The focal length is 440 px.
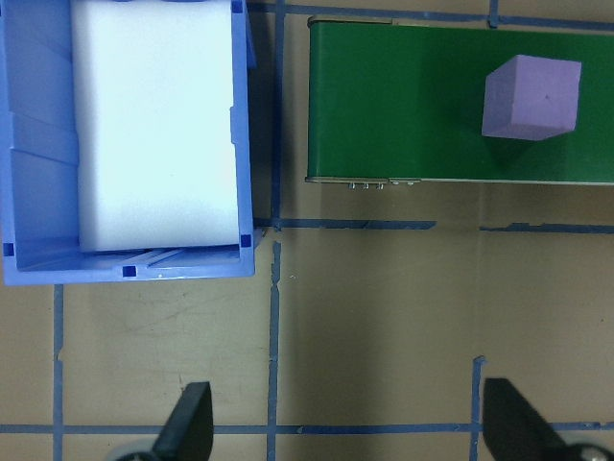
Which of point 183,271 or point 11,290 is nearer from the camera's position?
point 183,271

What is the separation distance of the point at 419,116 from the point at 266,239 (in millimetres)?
208

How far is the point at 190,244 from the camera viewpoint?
0.455 meters

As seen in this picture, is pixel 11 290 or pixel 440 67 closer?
pixel 440 67

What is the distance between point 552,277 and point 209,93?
0.433m

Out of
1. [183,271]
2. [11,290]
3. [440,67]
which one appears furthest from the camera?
[11,290]

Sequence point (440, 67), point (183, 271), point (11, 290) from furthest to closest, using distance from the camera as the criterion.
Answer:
point (11, 290)
point (440, 67)
point (183, 271)

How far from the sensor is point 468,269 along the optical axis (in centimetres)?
51.0

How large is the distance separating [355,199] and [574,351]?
313 mm

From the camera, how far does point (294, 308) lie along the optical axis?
0.503m

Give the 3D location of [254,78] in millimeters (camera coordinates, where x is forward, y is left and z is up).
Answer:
(490, 62, 168)

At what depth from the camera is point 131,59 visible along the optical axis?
1.469ft

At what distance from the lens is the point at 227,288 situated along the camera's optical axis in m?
0.499

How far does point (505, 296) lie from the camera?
513 millimetres

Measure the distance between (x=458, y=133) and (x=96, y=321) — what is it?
43.2 centimetres

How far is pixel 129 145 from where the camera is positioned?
450mm

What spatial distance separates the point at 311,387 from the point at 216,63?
366 millimetres

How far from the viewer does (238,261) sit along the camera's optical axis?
0.369 metres

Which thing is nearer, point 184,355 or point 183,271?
point 183,271

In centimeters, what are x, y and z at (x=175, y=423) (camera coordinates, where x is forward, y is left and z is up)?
(11.6, 3.6, -5.0)

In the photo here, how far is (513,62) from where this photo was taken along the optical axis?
0.383m

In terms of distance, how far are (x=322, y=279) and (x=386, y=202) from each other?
0.114m

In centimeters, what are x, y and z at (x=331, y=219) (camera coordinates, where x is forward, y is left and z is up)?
(50.0, -2.3, 1.3)
